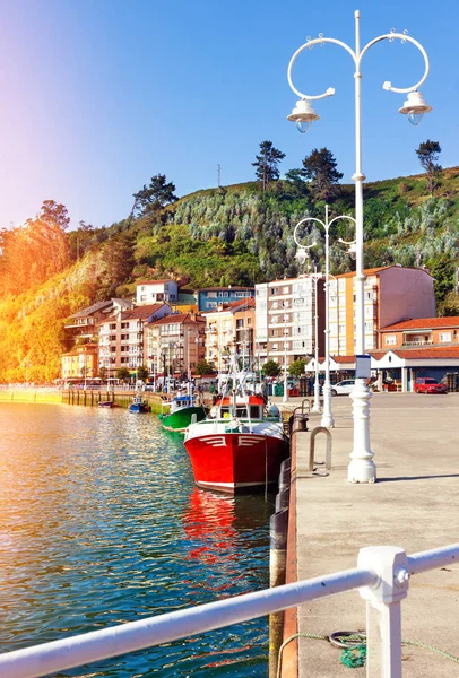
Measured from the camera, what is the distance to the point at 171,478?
3347 cm

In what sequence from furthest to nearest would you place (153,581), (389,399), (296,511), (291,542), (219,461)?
1. (389,399)
2. (219,461)
3. (153,581)
4. (296,511)
5. (291,542)

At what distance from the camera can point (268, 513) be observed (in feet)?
77.8

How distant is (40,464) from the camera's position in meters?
40.9

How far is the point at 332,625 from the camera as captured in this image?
655 cm

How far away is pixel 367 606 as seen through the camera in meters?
3.55

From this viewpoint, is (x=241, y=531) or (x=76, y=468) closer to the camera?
(x=241, y=531)

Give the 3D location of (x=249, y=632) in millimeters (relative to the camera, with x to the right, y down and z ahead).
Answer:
(318, 4712, 11680)

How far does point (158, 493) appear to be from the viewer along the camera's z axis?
29156 millimetres

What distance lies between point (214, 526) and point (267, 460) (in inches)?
231

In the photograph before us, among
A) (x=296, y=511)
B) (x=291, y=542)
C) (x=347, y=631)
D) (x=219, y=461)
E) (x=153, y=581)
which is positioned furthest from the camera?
(x=219, y=461)

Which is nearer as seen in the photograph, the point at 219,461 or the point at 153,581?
the point at 153,581

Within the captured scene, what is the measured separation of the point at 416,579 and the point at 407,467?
1018cm

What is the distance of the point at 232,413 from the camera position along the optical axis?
2731cm

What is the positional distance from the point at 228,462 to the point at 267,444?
1.58m

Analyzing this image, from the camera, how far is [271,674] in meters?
8.82

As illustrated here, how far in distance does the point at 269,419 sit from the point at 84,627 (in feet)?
68.4

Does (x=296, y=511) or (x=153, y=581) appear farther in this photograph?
(x=153, y=581)

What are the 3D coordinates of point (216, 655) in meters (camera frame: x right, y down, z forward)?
(-0.20, 4.76, 10.91)

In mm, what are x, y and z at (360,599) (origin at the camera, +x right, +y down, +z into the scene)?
(1319, 2632, 7344)

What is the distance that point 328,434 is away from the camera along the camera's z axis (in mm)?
17734

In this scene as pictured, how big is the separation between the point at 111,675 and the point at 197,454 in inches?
690

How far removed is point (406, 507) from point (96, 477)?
2462 centimetres
